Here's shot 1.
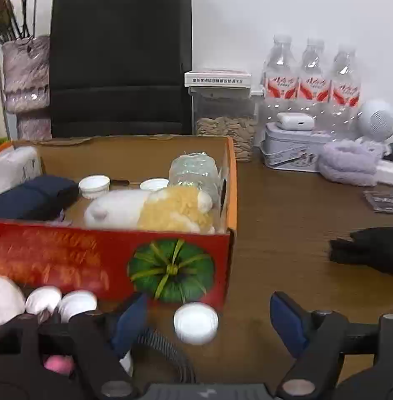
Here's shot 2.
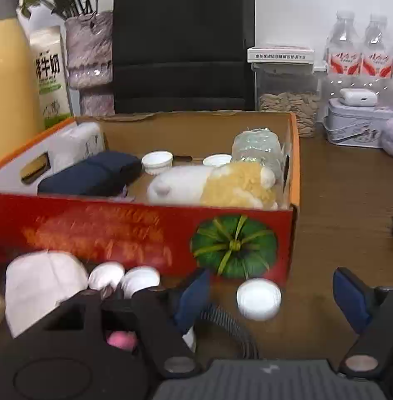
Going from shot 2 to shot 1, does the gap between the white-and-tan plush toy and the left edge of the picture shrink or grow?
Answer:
Shrink.
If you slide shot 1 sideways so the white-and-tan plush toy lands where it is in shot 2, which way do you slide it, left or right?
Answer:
Right.
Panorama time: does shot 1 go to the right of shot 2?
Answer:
Yes.
